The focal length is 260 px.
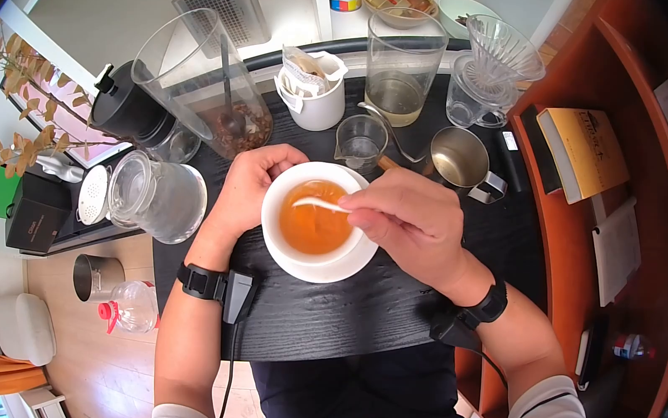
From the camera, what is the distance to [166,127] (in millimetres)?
277

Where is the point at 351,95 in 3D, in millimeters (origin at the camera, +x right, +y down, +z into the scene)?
(27, -171, 362)

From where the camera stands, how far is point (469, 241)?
0.307 metres

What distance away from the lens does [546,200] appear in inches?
15.02

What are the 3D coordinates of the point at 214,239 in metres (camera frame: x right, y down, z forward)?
(-0.135, 0.033, 0.268)

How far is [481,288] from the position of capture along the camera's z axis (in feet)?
0.733

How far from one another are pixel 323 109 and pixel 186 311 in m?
0.297

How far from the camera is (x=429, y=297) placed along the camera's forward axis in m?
0.297

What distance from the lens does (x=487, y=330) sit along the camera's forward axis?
23.1 cm

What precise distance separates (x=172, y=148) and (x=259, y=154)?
0.688 ft

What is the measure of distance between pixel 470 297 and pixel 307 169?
210mm

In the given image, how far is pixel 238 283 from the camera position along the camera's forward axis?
0.271 meters

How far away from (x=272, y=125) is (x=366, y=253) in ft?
0.734

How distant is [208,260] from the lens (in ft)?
0.870

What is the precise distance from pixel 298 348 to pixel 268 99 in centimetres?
36.3

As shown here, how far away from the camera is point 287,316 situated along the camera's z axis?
299mm

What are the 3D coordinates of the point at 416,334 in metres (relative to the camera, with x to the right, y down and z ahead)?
(0.104, 0.156, 0.285)
